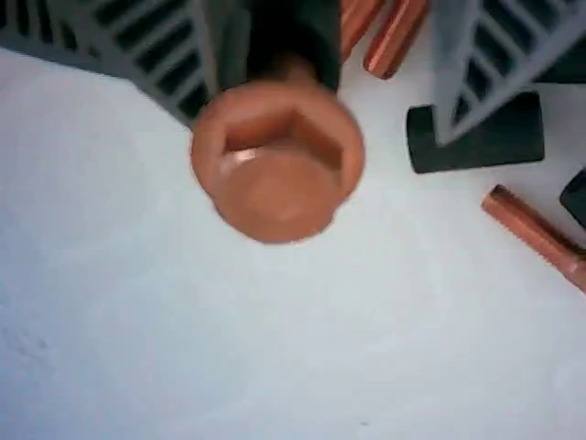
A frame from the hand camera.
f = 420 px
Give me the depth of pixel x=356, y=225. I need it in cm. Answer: 25.3 cm.
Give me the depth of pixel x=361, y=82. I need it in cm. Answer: 28.7 cm.
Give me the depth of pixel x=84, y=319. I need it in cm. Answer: 20.5 cm.
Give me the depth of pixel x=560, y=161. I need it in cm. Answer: 30.0 cm.
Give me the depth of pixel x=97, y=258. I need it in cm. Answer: 21.4 cm.
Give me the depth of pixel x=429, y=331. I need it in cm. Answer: 24.4 cm.
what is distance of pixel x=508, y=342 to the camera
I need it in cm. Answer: 25.2 cm.
